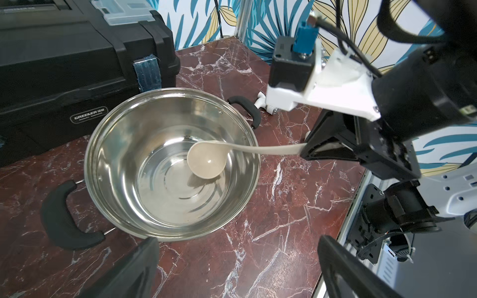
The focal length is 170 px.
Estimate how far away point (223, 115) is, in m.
0.357
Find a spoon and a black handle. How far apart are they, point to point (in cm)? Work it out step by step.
Spoon: pixel (207, 153), depth ≈ 34.6 cm
Black handle: pixel (67, 236), depth ≈ 17.6 cm
Gap in the image plane ≈ 14.1 cm
Depth gap = 34.6 - 17.6 = 17.0 cm
Straight-line distance = √(gap in the image plane² + depth gap²) = √(14.1² + 17.0²) = 22.1 cm
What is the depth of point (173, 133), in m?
0.377
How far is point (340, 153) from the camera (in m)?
0.195
